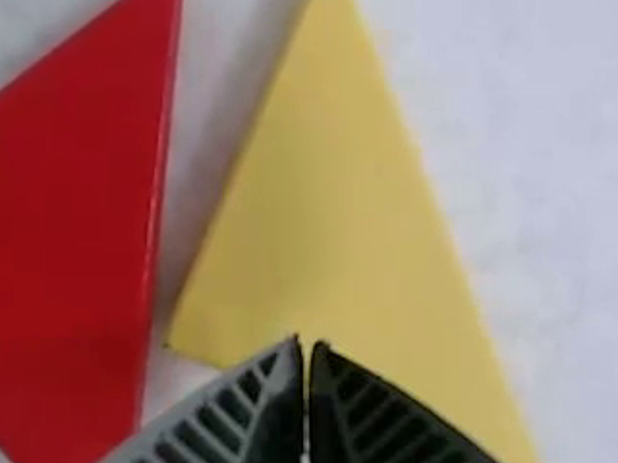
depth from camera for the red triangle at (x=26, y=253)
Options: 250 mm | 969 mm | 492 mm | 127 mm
127 mm
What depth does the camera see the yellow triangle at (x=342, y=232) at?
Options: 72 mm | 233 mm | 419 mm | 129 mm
129 mm
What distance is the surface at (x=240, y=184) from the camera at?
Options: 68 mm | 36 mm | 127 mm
127 mm
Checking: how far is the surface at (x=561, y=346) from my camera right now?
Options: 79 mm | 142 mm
142 mm
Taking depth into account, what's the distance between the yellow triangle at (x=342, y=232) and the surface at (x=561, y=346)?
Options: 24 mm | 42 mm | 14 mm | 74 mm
42 mm
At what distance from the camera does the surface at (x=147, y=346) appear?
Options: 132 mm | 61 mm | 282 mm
132 mm
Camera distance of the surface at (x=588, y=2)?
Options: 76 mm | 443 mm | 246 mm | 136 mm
136 mm
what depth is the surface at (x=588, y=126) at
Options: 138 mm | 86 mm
138 mm
